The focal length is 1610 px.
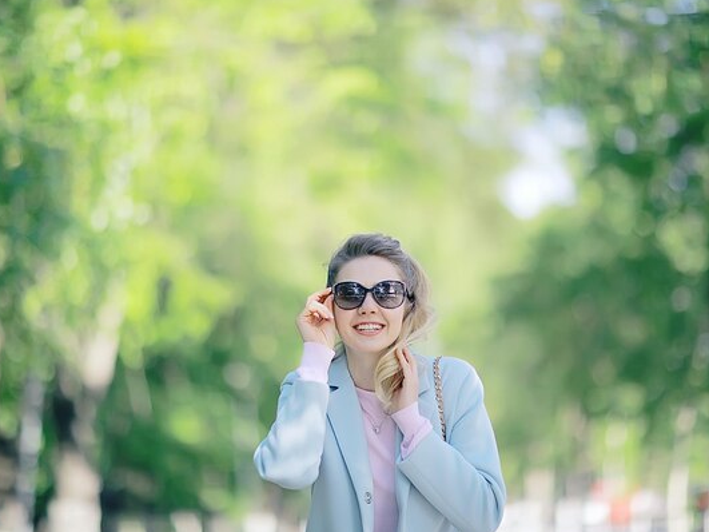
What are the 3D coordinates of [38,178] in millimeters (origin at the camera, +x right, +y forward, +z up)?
(-2576, 13119, 712)

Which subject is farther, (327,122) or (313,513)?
(327,122)

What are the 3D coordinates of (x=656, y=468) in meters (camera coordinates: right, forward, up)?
(9.74, 51.92, -6.53)

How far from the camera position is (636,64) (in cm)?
1302

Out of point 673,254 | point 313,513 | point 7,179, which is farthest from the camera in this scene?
point 673,254

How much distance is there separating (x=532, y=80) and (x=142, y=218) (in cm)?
480

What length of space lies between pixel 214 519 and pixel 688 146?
920 inches

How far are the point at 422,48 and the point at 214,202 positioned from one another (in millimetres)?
4214

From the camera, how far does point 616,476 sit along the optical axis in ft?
194

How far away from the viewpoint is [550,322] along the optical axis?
30.5 meters

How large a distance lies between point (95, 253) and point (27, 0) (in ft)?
11.9

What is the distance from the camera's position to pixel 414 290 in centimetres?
425

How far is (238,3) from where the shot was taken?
1839 cm

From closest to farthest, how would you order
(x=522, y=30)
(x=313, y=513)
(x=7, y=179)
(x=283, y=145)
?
(x=313, y=513)
(x=7, y=179)
(x=522, y=30)
(x=283, y=145)

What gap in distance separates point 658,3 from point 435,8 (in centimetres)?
1037

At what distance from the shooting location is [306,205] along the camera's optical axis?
23.8 m

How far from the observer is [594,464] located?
5049cm

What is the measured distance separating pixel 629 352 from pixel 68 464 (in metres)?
10.1

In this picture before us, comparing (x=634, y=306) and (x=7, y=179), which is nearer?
(x=7, y=179)

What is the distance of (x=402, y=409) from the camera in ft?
13.0

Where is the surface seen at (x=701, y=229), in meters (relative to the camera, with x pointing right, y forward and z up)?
(5.15, 23.89, 0.55)

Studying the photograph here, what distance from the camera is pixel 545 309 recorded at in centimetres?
3058

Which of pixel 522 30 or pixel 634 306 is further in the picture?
pixel 634 306
